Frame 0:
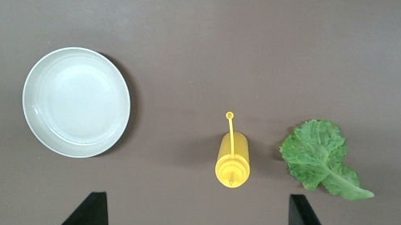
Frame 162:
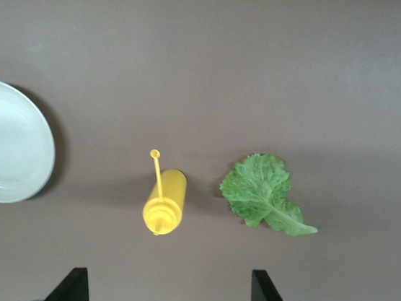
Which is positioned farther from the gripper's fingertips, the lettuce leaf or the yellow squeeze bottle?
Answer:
The lettuce leaf
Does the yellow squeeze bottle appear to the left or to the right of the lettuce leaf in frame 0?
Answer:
Left
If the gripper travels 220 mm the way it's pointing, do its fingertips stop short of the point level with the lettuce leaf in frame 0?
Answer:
Yes
